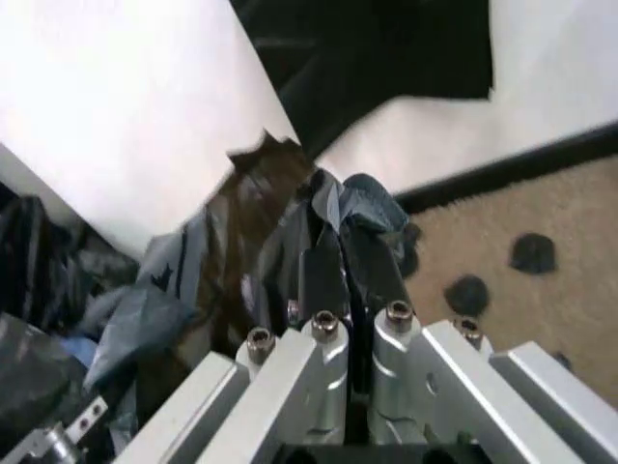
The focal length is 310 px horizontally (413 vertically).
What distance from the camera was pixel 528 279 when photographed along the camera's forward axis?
0.487 metres

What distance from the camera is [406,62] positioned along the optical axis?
0.432 metres

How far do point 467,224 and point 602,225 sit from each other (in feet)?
0.606

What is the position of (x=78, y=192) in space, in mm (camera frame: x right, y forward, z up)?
(-532, 734, 75)

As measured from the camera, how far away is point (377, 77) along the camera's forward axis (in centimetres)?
45.7

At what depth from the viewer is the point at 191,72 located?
521 millimetres

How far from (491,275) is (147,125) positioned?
65.0 centimetres

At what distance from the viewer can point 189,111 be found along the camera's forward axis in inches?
22.30

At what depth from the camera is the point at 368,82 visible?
1.519 feet

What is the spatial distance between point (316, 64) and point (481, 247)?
0.368 m

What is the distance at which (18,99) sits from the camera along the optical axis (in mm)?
592

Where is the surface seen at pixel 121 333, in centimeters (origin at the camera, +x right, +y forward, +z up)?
(-15.1, 25.8, -6.0)

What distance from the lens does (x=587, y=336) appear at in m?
0.418

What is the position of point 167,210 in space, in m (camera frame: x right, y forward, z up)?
(-0.321, 0.734, 0.044)

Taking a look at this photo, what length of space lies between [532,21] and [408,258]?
32.7cm

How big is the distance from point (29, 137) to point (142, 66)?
0.331 meters

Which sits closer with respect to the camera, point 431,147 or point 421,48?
point 421,48

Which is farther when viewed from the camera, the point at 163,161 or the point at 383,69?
the point at 163,161

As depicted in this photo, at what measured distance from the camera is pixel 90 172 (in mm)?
688

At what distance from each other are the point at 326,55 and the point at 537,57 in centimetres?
30.0
